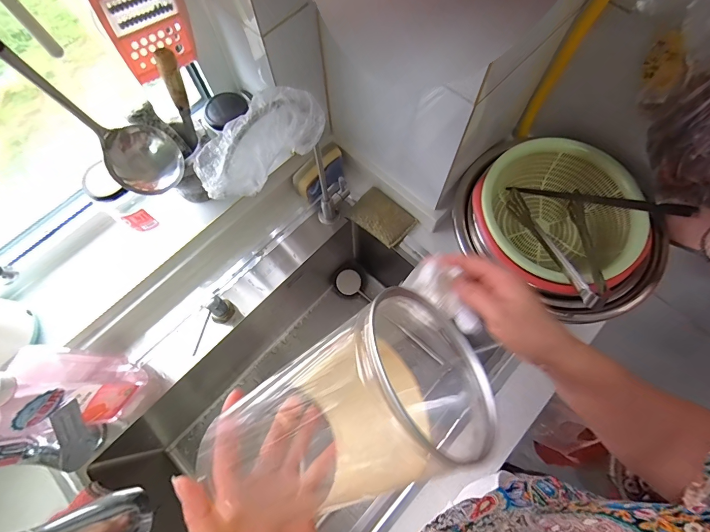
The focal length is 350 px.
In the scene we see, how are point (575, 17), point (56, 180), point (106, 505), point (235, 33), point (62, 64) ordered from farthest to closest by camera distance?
point (56, 180), point (62, 64), point (235, 33), point (575, 17), point (106, 505)

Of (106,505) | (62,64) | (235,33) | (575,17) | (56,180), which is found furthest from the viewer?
(56,180)

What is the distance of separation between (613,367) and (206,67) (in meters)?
0.717

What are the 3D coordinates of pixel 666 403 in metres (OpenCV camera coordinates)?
(0.282, 0.125, 0.320)

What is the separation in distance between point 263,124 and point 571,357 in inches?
14.77

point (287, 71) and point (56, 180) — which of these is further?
point (56, 180)

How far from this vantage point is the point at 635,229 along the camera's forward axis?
0.541 meters

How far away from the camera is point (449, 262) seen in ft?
1.180

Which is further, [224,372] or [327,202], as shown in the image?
[224,372]

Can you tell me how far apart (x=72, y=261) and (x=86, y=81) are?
32.5 cm

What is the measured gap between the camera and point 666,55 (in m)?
0.443

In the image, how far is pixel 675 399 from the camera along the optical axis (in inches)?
12.73

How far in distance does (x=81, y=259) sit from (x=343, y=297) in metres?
0.510

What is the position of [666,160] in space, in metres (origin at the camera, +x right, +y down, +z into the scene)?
(0.374, -0.127, 0.425)

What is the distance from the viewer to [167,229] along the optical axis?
68.8 centimetres

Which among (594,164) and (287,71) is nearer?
(287,71)

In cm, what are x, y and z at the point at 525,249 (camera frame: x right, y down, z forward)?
(29.4, -2.8, 60.7)

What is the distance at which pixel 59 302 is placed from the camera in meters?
0.585

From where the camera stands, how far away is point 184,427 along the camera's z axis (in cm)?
79.2

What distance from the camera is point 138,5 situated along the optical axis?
0.427 m

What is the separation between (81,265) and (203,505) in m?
0.555

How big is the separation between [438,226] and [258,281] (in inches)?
18.93

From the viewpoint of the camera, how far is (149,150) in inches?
19.38
